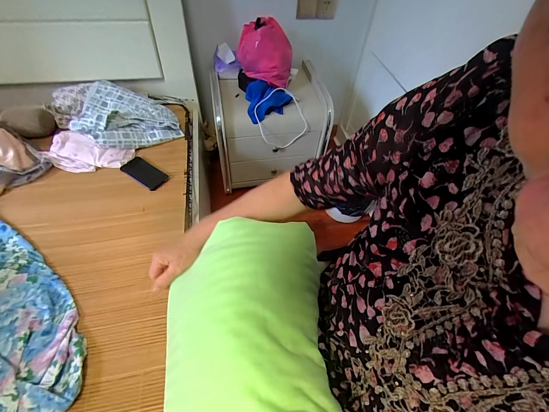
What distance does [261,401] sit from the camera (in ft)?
0.854

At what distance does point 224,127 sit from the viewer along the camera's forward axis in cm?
106.3

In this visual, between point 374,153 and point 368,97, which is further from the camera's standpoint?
point 368,97

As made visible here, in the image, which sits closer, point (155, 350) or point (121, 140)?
point (155, 350)

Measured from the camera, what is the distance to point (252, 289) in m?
0.338

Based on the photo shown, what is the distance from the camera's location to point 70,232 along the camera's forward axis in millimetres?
732

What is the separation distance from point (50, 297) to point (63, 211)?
0.263m

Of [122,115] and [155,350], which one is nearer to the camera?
[155,350]

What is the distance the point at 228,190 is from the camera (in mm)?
1337

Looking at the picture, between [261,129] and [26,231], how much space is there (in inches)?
31.66

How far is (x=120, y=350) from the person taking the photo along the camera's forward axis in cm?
56.2

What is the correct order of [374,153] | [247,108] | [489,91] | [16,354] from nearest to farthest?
1. [489,91]
2. [374,153]
3. [16,354]
4. [247,108]

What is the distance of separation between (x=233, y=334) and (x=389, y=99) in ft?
4.979

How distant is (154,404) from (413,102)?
638 millimetres

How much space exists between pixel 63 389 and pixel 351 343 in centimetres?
56.2

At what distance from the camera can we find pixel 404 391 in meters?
0.229

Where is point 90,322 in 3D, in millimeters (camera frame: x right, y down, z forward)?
(-405, 257, 594)

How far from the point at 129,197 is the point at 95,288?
277 mm

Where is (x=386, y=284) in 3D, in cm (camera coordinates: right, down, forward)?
(10.9, 7.6, 26.1)

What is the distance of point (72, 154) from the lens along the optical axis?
874mm

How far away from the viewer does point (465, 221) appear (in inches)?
7.90

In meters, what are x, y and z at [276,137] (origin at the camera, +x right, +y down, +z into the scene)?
(0.008, -0.283, 1.117)

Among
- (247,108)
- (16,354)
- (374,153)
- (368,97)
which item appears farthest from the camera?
(368,97)
